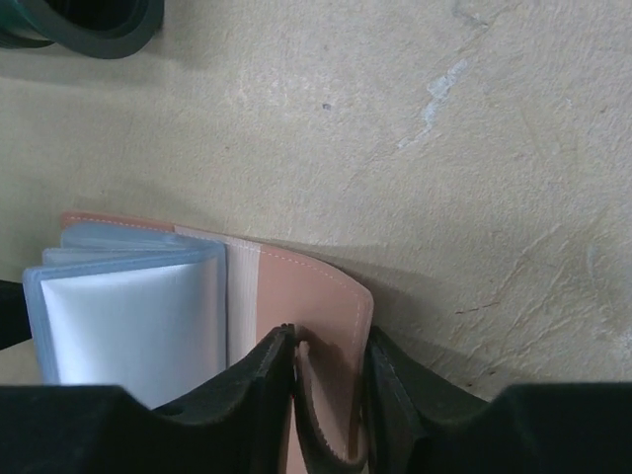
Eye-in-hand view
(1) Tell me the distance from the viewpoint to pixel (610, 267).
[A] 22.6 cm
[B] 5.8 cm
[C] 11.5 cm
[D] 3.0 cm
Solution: C
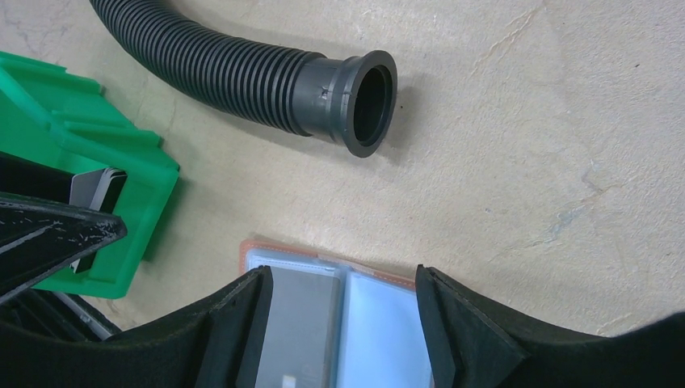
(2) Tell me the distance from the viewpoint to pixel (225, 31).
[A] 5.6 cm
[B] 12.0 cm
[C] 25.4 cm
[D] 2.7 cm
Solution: C
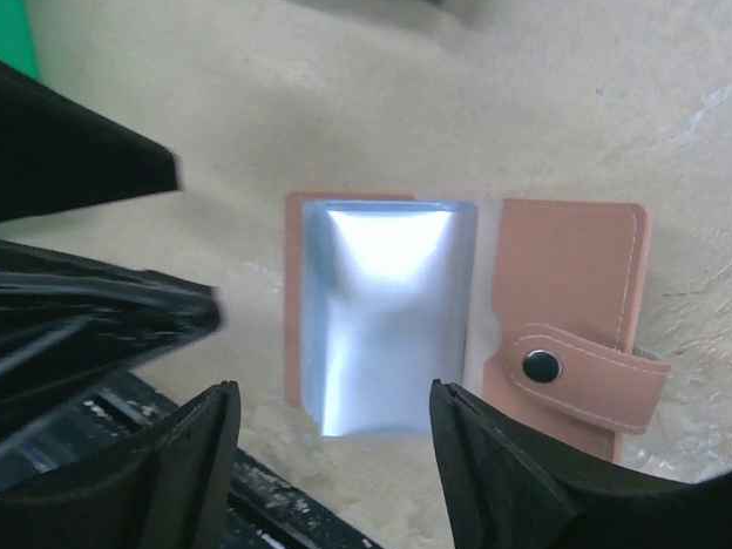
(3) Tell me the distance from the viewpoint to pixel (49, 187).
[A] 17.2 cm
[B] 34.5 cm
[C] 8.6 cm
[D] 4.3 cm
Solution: A
